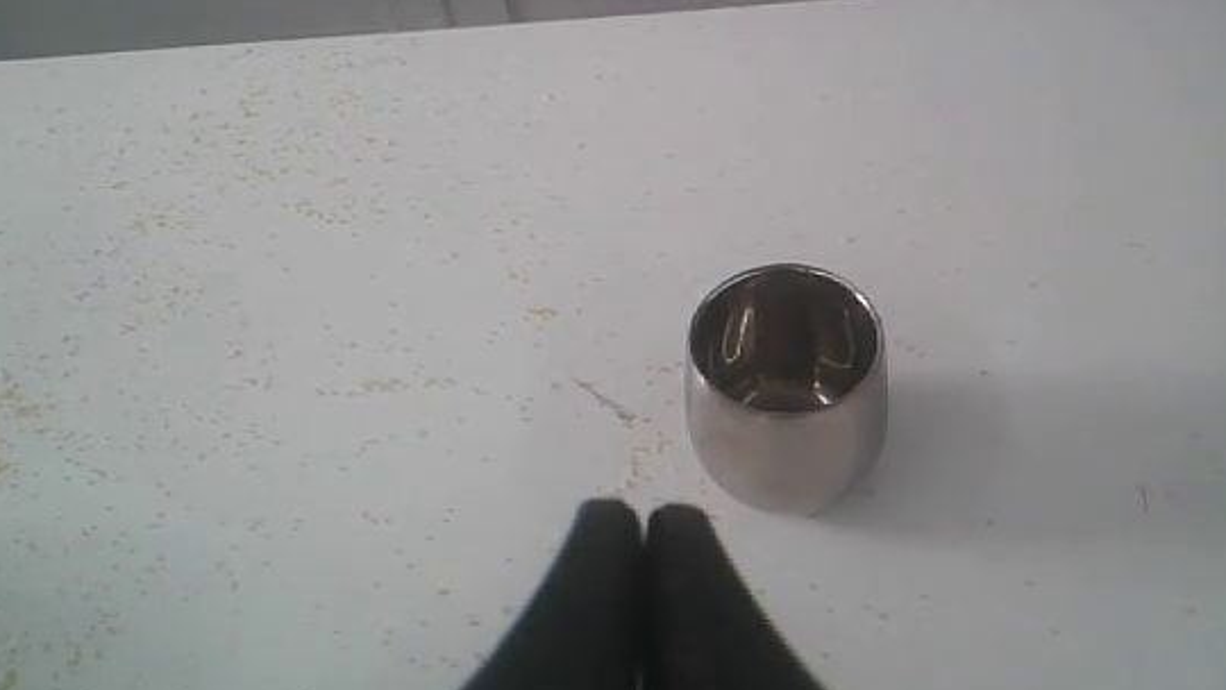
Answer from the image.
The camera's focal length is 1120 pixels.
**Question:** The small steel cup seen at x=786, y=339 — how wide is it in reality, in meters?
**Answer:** 0.072 m.

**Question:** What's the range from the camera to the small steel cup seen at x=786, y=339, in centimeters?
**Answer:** 45.2 cm.

